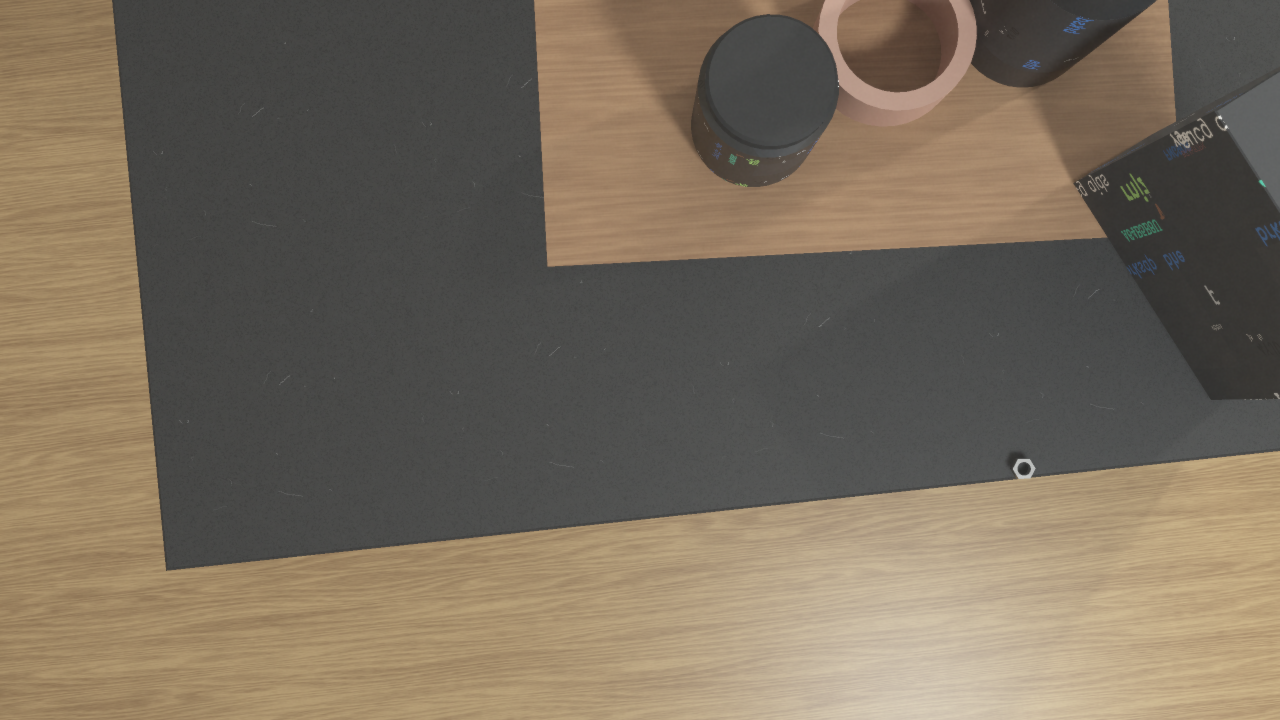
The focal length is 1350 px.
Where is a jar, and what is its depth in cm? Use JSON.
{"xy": [763, 99], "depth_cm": 75.4}
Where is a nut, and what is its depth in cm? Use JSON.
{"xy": [1029, 471], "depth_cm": 87.3}
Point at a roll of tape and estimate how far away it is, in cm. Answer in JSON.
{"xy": [909, 105], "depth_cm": 83.7}
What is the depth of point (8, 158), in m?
1.783
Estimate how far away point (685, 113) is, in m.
0.885
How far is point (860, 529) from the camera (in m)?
1.766
